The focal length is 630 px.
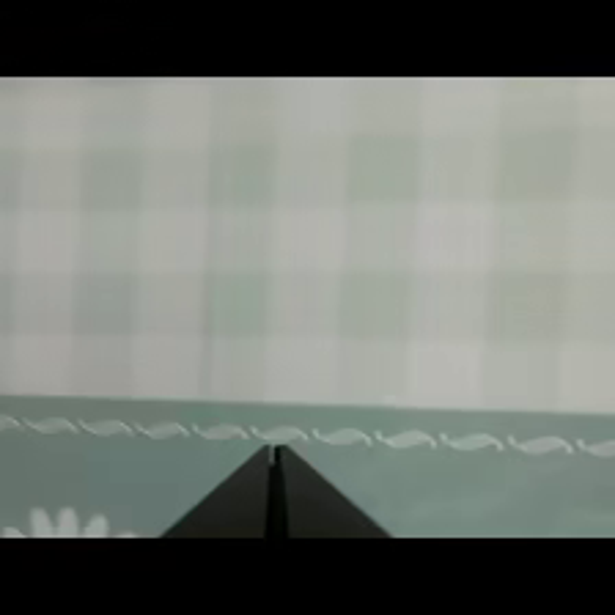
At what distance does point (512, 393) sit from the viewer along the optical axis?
1.146ft

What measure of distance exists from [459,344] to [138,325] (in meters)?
0.195

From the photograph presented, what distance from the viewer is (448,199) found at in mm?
355

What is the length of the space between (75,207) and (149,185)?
53mm

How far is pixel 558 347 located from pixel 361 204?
0.135 metres

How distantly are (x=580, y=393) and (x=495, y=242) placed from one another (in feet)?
0.309

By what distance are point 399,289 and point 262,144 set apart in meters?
0.122

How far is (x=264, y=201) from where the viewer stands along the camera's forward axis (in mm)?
379

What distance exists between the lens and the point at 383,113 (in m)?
0.366

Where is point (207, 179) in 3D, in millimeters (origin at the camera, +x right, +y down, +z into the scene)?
(-37, -100, 387)

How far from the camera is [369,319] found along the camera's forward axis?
364 millimetres

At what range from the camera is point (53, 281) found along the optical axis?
1.345ft

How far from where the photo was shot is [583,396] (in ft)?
1.122

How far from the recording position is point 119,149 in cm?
39.9

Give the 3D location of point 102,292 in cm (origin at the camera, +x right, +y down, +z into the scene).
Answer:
(-10.5, -3.2, 40.4)

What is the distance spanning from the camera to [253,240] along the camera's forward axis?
1.250 ft

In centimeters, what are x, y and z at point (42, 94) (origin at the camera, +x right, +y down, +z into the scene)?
(-14.6, -16.1, 41.0)

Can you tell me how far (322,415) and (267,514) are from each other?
210mm
